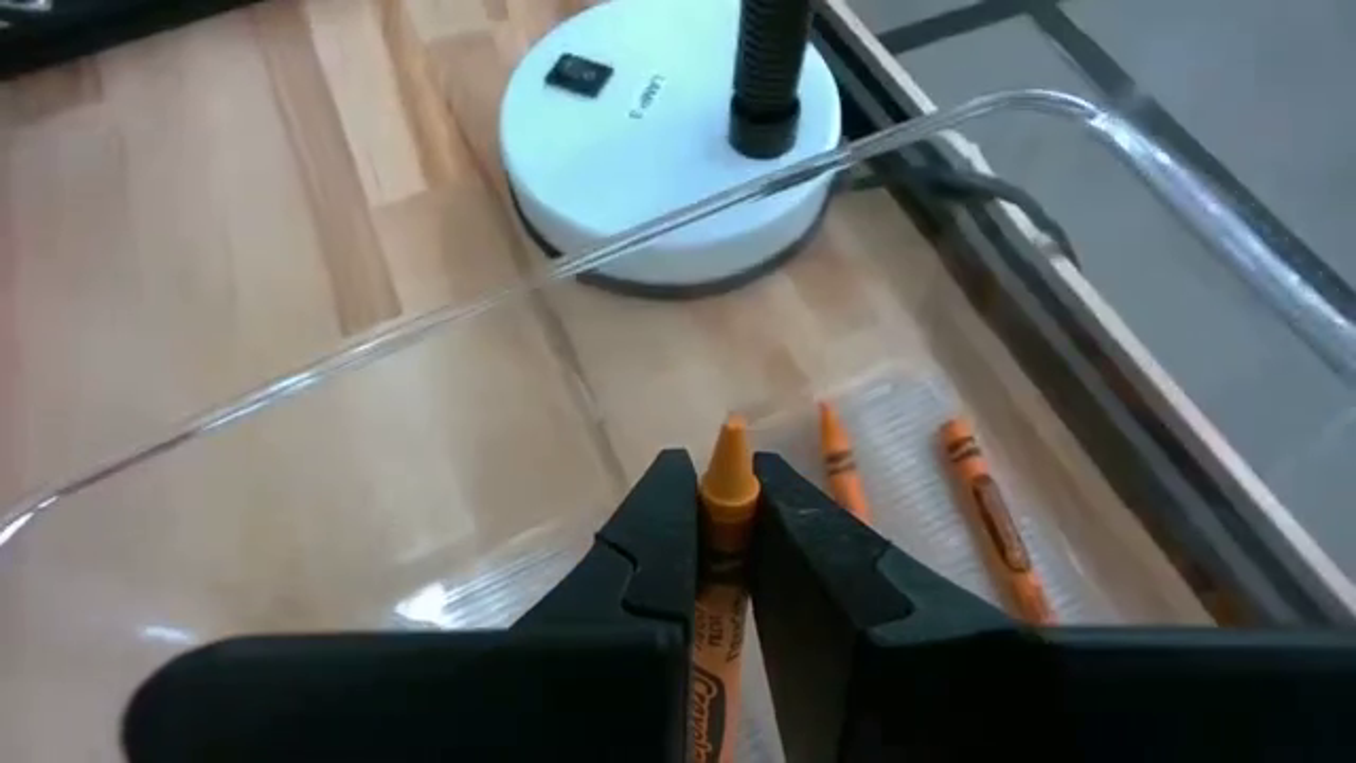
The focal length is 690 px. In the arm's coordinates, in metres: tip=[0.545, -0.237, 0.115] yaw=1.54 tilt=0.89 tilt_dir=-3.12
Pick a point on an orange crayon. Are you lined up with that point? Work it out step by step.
Orange crayon: at (977, 486)
Where the gripper would land, going straight down: (732, 621)
Gap right in the image: about 0.075 m
Gap up in the image: about 0.037 m
Image right, in the arm's axes = (cos(yaw), sin(yaw)) = (cos(1.54), sin(1.54)) = (0.031, 1.000)
Image up, in the arm's axes = (-sin(yaw), cos(yaw)) = (-1.000, 0.031)
Move = gap right * image right + gap up * image up = 0.075 * (0.031, 1.000) + 0.037 * (-1.000, 0.031) = (-0.035, 0.076) m
New position = tip + move = (0.545, -0.237) + (-0.035, 0.076) = (0.510, -0.161) m
Length of the move = sqrt((-0.035)^2 + 0.076^2) = 0.084 m
Lined up (within 0.02 m)? 0.084 >= 0.02, so no
